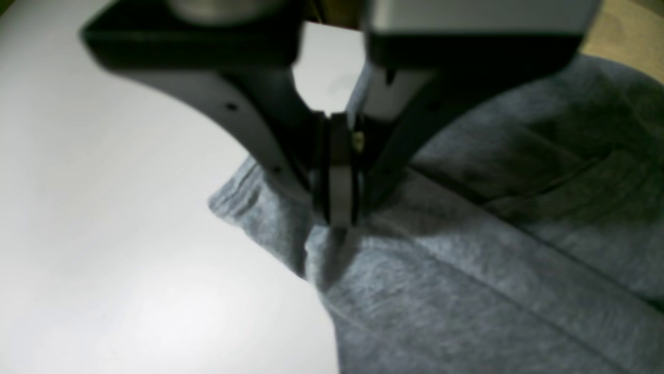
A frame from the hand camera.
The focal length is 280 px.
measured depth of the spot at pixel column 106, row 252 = 194 mm
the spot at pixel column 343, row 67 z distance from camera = 227 mm
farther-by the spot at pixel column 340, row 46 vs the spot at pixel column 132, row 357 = 80 mm
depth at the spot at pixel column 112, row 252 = 193 mm
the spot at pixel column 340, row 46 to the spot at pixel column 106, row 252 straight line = 235 mm
